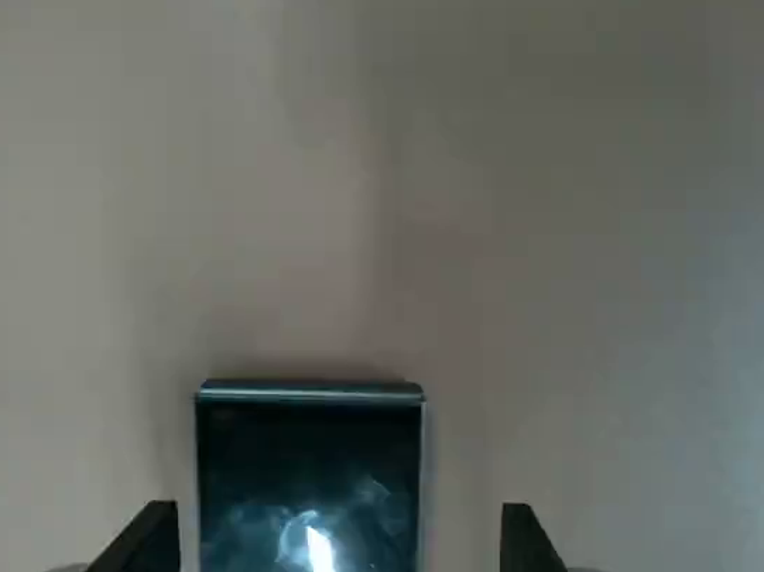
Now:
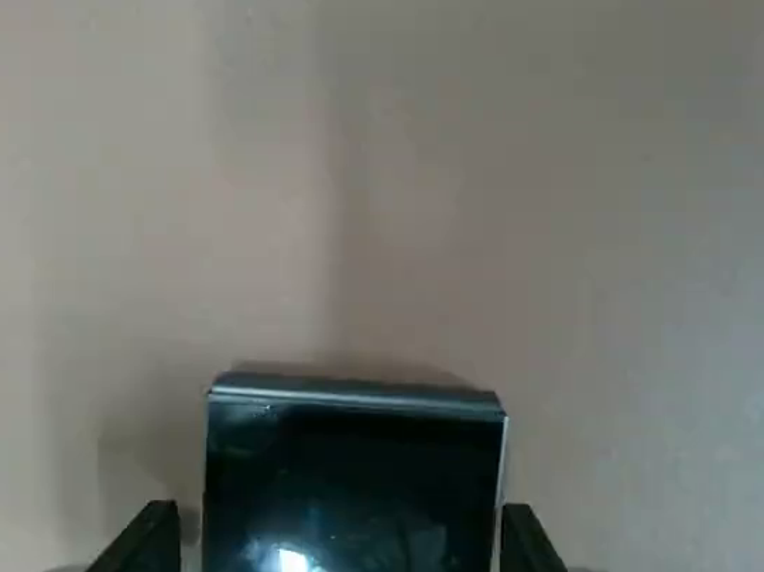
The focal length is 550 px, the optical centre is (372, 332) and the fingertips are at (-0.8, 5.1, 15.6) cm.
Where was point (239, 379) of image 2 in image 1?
[219, 383]
